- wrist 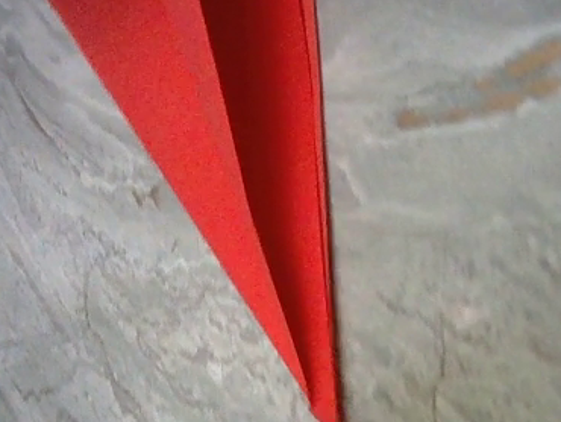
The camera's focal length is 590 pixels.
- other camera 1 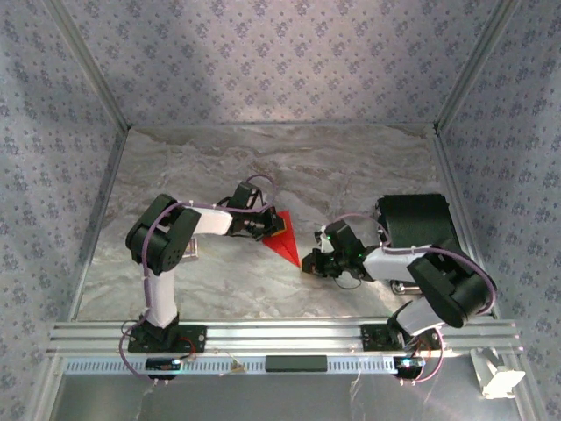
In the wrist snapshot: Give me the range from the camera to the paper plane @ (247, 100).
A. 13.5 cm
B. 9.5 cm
B
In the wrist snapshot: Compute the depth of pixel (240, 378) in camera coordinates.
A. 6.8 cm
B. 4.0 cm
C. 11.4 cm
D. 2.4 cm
C
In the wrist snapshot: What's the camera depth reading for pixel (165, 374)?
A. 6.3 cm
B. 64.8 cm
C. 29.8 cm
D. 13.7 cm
D
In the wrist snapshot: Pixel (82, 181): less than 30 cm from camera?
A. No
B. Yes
B
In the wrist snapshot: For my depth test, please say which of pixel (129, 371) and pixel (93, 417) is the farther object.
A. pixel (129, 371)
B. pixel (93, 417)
B
